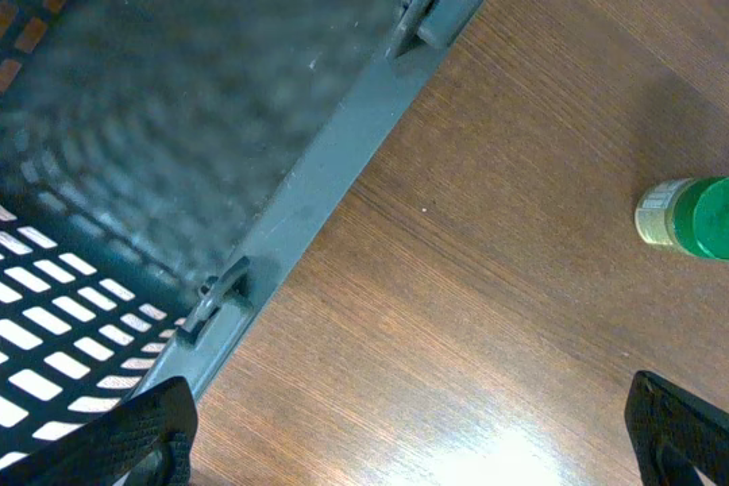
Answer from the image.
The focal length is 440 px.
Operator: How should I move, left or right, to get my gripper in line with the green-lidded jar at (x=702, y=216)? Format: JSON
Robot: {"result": "right"}
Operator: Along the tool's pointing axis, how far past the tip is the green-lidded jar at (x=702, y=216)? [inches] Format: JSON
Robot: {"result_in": 9.5}
